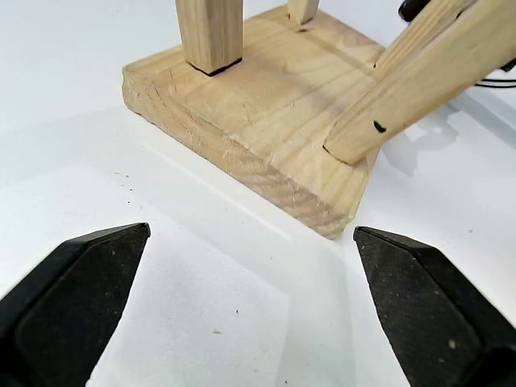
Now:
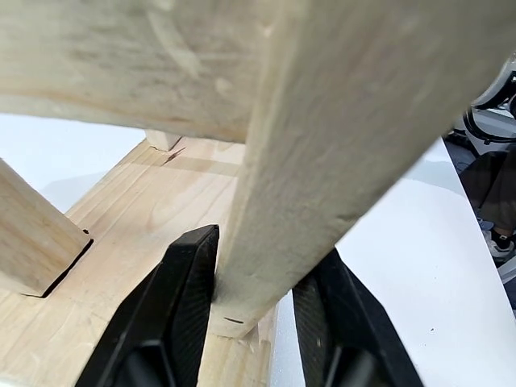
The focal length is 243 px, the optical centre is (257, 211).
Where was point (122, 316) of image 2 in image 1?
on the gripper
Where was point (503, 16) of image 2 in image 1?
out of view
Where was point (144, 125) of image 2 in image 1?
out of view
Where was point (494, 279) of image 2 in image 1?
out of view
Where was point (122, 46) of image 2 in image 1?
out of view
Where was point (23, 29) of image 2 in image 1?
out of view
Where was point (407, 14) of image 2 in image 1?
out of view
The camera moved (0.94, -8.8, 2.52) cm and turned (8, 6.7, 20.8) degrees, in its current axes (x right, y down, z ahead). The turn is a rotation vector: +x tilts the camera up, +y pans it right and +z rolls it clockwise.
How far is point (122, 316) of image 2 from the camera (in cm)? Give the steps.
Match in image 1: it moves with the camera, so can't triangulate
Depth ~ 5.7 cm
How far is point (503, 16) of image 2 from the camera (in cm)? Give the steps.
Match in image 1: out of view, so can't triangulate
Depth ~ 2.5 cm
